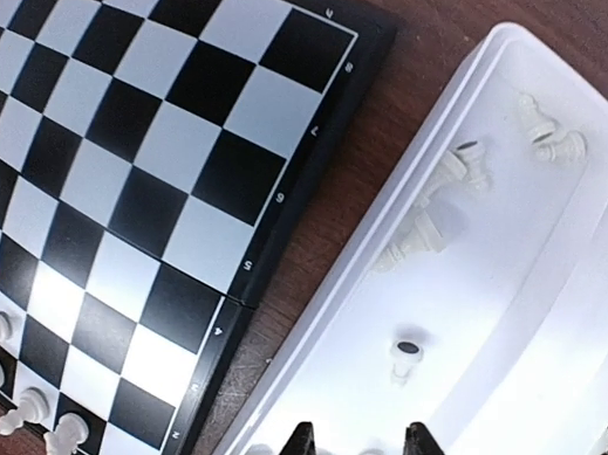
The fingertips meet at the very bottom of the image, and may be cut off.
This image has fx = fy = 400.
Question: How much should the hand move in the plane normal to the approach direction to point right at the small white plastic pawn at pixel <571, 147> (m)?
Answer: right by 0.105 / up by 0.054

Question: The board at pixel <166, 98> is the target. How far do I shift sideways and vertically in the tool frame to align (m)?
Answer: left by 0.084 / up by 0.077

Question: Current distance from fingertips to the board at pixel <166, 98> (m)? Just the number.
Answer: 0.154

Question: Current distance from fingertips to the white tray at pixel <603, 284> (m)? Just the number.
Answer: 0.172

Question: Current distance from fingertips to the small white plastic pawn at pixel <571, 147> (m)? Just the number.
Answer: 0.164

